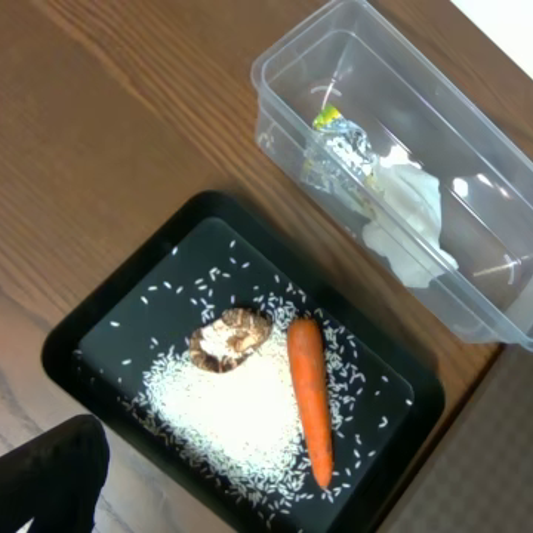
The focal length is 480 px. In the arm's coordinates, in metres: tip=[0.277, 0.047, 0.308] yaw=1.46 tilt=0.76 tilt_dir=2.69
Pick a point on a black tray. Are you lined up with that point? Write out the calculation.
Black tray: at (99, 354)
Spot straight below the gripper: (215, 400)
Error right in the picture ~ -0.090 m
Error up in the picture ~ 0.033 m
Picture right, in the arm's axes = (cos(yaw), sin(yaw)) = (cos(1.46), sin(1.46)) = (0.111, 0.994)
Picture up, in the arm's axes = (-sin(yaw), cos(yaw)) = (-0.994, 0.111)
Move = error right * picture right + error up * picture up = -0.090 * (0.111, 0.994) + 0.033 * (-0.994, 0.111) = (-0.043, -0.086) m
New position = tip + move = (0.277, 0.047) + (-0.043, -0.086) = (0.234, -0.039) m
Distance to move = sqrt((-0.043)**2 + (-0.086)**2) = 0.096 m
Lined up (within 0.02 m)? 0.096 >= 0.02, so no
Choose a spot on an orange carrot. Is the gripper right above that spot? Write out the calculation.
Orange carrot: at (307, 354)
Spot straight below the gripper: (215, 400)
Error right in the picture ~ 0.067 m
Error up in the picture ~ 0.037 m
Picture right, in the arm's axes = (cos(yaw), sin(yaw)) = (cos(1.46), sin(1.46)) = (0.111, 0.994)
Picture up, in the arm's axes = (-sin(yaw), cos(yaw)) = (-0.994, 0.111)
Move = error right * picture right + error up * picture up = 0.067 * (0.111, 0.994) + 0.037 * (-0.994, 0.111) = (-0.029, 0.071) m
New position = tip + move = (0.277, 0.047) + (-0.029, 0.071) = (0.248, 0.118) m
Distance to move = sqrt((-0.029)**2 + 0.071**2) = 0.077 m
Lined up (within 0.02 m)? 0.077 >= 0.02, so no
